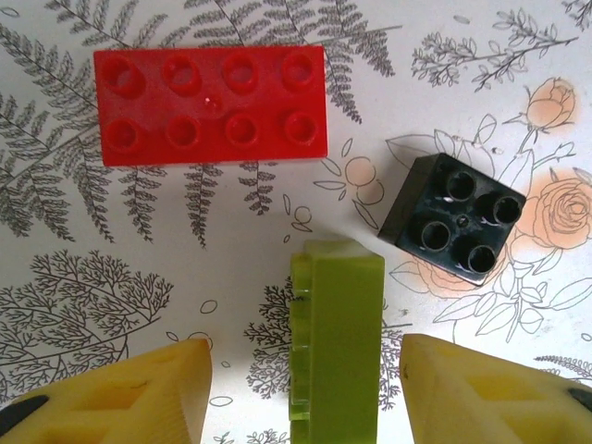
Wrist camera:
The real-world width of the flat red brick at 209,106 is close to 3.1 cm.
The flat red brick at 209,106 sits 9.9 cm from the camera.
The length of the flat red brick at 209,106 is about 6.2 cm.
